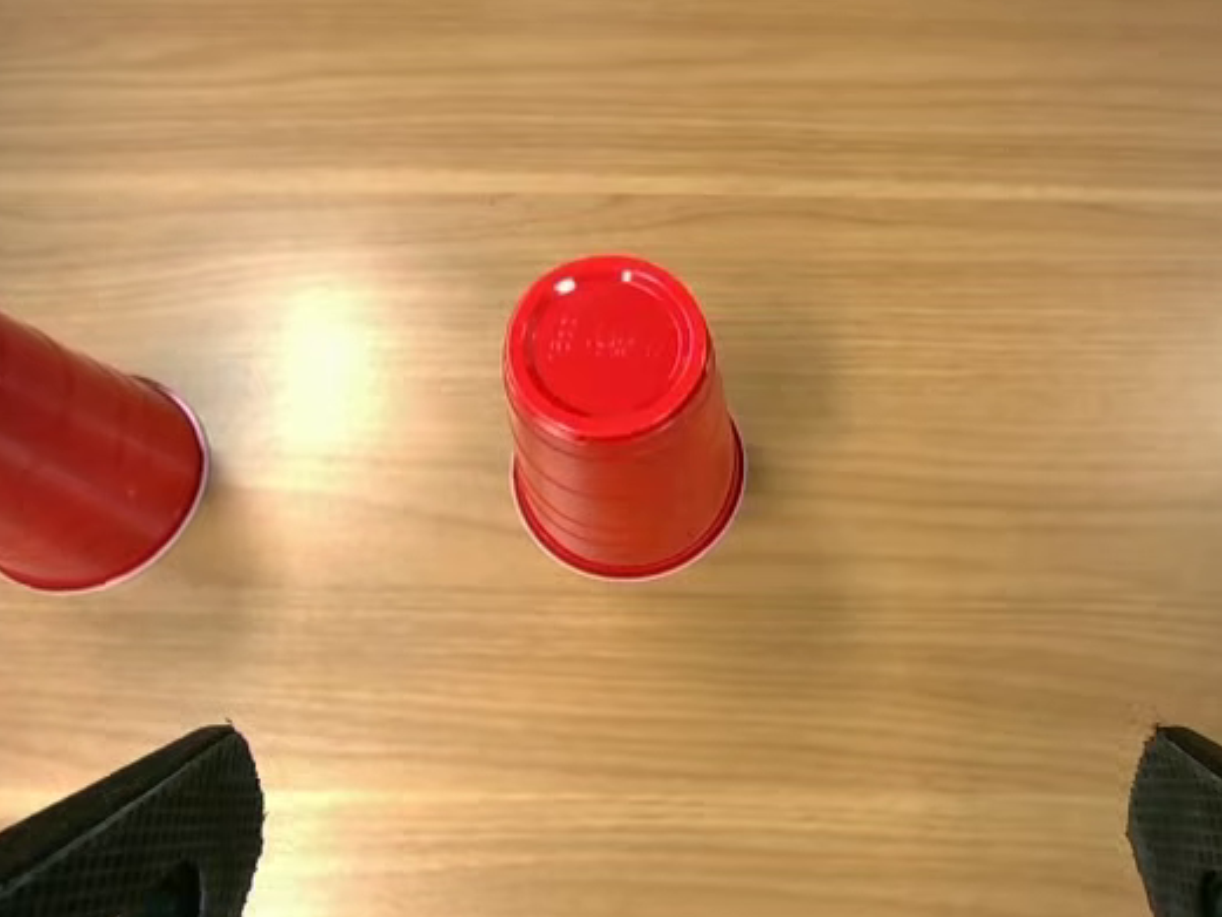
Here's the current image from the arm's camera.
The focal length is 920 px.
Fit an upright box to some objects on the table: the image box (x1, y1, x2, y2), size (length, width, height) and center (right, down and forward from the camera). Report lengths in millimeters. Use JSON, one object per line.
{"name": "red plastic cup", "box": [504, 256, 746, 579], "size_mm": [76, 76, 114], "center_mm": [6, -3, 324]}

